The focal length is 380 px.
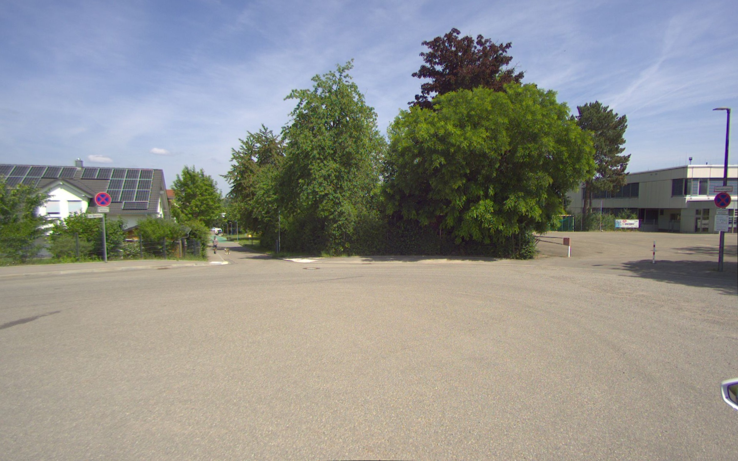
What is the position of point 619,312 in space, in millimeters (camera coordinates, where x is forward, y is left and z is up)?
(7348, -4802, -1484)

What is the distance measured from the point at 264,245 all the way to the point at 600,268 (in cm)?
3798

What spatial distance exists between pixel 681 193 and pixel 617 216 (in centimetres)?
726

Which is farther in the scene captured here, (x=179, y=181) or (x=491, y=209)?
(x=179, y=181)

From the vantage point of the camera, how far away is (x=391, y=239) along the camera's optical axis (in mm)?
22593

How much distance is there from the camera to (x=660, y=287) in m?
10.6

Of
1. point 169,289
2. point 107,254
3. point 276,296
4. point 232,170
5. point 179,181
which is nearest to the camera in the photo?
point 276,296

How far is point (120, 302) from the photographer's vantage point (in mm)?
7719

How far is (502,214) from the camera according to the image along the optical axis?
19.9m

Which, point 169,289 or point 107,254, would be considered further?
point 107,254

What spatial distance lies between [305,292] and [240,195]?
40.9 meters

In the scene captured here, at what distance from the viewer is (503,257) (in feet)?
65.4

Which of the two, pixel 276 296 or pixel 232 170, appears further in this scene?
pixel 232 170

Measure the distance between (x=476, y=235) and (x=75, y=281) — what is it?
17720 millimetres

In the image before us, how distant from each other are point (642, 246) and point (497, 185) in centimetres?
1109

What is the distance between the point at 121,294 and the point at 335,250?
15314mm

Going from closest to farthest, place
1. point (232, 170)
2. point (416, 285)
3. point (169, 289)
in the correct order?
point (169, 289) < point (416, 285) < point (232, 170)

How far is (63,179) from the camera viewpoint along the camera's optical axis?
29.0 metres

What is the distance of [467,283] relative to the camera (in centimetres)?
1144

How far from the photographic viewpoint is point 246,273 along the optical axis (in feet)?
44.9

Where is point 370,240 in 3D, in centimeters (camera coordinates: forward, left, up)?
(2276, 7, -41)

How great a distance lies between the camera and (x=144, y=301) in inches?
315

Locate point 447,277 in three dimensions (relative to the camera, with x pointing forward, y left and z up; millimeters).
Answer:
(12667, -2517, -1440)
